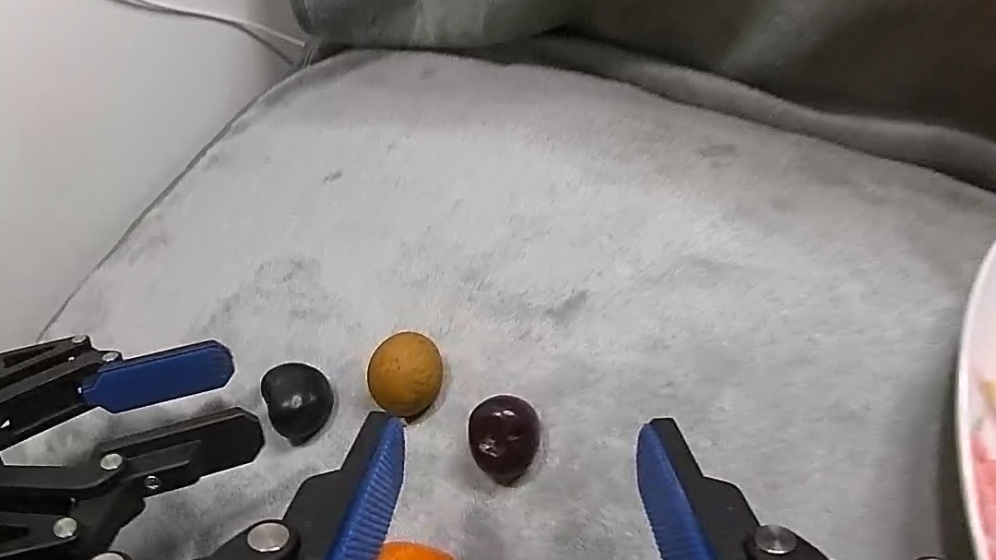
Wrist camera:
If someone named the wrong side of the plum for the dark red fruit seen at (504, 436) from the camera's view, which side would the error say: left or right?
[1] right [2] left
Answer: 2
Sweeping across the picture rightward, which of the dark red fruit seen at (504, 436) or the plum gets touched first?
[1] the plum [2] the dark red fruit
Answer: 1
